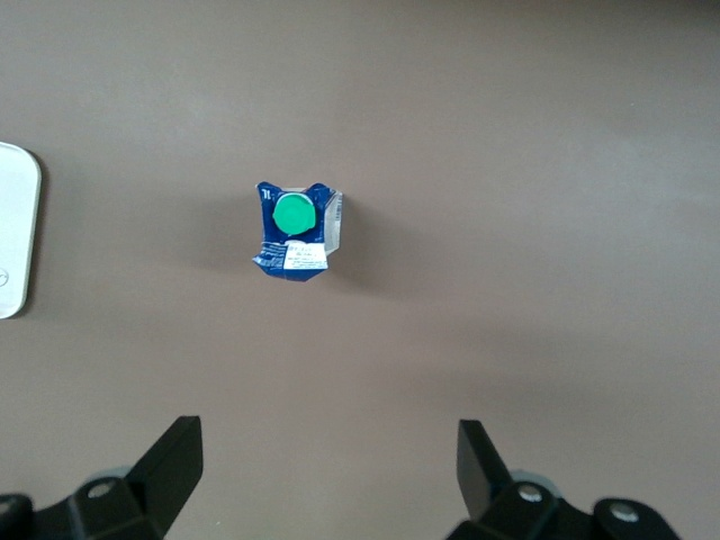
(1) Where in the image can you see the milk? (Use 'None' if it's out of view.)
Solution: (295, 231)
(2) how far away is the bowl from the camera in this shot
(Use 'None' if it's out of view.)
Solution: None
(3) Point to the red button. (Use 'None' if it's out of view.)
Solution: None
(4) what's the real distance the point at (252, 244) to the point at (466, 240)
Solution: 27.2 cm
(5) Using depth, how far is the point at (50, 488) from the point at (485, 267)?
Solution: 67.3 cm
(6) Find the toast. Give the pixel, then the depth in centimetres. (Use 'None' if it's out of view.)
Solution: None
